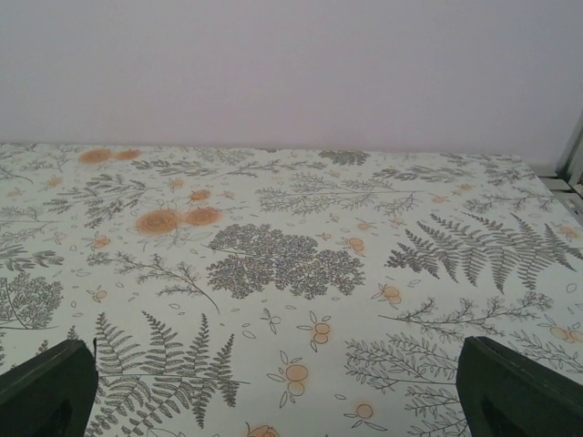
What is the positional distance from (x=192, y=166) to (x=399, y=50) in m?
0.26

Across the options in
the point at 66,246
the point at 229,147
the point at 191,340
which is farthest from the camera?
the point at 229,147

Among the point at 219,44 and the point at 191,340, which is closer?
the point at 191,340

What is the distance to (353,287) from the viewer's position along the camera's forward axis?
28.9 centimetres

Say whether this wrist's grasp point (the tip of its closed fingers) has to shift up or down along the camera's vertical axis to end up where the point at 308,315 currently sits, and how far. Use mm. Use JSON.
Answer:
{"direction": "down", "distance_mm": 31}

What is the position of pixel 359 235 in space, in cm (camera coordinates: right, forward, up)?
(5.8, 34.0, -1.5)

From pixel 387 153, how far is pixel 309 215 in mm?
162

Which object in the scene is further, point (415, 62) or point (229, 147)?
point (229, 147)

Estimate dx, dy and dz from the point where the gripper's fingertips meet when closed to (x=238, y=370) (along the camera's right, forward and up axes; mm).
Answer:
(-29, 136, -56)

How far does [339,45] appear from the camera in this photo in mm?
413

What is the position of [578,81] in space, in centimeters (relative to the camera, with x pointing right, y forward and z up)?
(30.0, 42.2, 14.3)

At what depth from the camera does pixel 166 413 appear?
0.21 m

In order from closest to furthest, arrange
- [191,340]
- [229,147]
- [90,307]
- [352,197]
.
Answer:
[191,340] → [90,307] → [352,197] → [229,147]

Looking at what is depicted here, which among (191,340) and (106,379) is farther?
(191,340)

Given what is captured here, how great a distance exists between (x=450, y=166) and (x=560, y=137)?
0.14m

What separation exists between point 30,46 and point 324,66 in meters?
0.34

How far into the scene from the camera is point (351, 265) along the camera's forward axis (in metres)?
0.31

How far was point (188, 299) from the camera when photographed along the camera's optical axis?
0.28 m

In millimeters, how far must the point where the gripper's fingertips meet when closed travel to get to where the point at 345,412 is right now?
139

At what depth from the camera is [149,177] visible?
42.5cm

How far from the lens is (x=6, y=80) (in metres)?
0.46

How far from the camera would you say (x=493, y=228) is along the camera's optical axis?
1.143ft

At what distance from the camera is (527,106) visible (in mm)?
440

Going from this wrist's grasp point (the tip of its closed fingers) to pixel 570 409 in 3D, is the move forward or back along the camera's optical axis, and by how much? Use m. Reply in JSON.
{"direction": "back", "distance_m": 0.032}

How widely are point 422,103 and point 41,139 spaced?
48.2 cm

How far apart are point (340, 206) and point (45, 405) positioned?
0.32 metres

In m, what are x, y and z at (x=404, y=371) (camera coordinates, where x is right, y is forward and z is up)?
(0.066, 0.232, -0.090)
